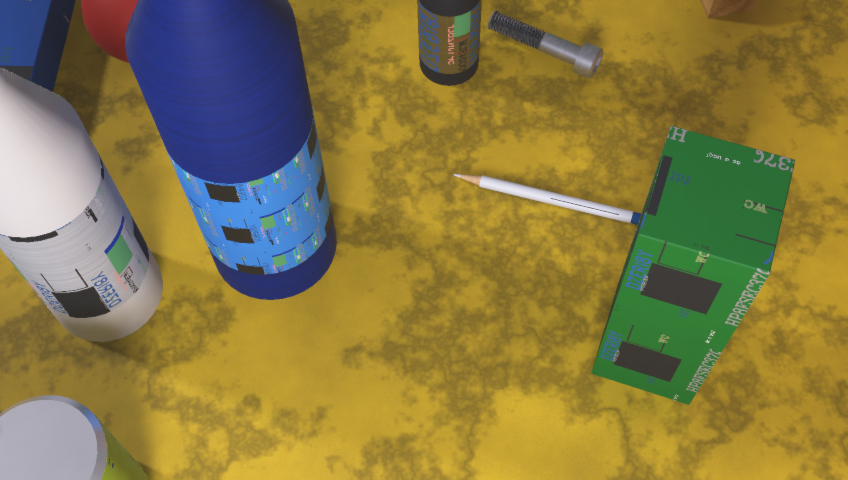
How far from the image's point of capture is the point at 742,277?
52.9cm

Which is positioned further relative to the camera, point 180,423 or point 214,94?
point 180,423

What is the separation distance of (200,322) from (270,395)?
74mm

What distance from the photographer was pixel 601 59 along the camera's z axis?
2.659ft

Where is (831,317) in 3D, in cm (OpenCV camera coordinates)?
(27.6, 5.2, 71.6)

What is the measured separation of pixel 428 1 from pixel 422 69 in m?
0.087

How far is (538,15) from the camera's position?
0.843m

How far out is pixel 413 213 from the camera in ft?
2.492

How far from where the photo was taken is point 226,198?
607 millimetres

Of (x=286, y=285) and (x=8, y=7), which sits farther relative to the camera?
(x=8, y=7)

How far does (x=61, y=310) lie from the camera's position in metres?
0.675

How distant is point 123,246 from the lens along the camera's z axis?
2.133 ft

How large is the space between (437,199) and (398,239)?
0.043 m

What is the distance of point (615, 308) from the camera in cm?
60.6

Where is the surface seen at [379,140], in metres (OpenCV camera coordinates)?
(-0.033, -0.074, 0.789)

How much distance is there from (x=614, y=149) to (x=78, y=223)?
1.274ft

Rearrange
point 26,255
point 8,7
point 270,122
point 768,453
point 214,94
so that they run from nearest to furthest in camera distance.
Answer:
point 214,94
point 270,122
point 26,255
point 768,453
point 8,7
